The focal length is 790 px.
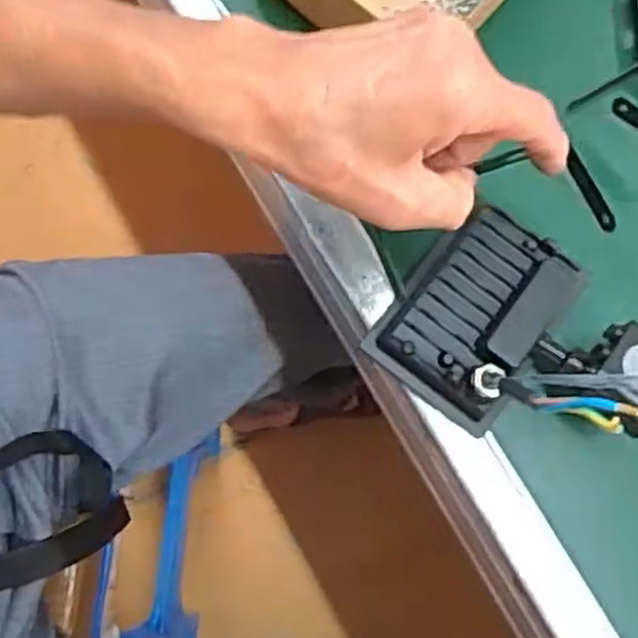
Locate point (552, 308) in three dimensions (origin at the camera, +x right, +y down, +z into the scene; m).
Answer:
(0.114, -0.006, 0.396)

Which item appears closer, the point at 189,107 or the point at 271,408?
the point at 189,107

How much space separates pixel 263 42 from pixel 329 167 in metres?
0.062

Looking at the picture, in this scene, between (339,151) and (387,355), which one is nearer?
(339,151)

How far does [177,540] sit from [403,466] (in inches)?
12.23

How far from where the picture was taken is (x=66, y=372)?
22.21 inches

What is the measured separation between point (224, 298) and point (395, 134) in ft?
1.043

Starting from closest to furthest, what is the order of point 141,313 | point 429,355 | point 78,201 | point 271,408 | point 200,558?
point 429,355 < point 141,313 < point 271,408 < point 200,558 < point 78,201

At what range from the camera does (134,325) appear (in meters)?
0.583

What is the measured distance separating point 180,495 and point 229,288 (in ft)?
1.620

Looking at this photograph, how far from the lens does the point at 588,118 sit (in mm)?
447

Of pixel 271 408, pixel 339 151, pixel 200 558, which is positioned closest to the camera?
pixel 339 151

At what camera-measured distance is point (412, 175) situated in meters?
0.326

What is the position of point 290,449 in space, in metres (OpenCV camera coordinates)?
(-0.041, 0.183, 1.107)

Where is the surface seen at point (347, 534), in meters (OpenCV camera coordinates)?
(0.037, 0.293, 1.081)

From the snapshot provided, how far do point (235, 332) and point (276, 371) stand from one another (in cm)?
5.0

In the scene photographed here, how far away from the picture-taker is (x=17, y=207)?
1.222m

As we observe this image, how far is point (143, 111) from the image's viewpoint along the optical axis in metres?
0.334

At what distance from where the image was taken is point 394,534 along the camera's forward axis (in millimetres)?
1063

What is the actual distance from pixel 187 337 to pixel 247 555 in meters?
0.590

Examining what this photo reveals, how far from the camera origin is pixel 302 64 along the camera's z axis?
322 millimetres

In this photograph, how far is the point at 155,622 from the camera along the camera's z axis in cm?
91.4

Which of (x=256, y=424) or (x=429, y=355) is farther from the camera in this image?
(x=256, y=424)
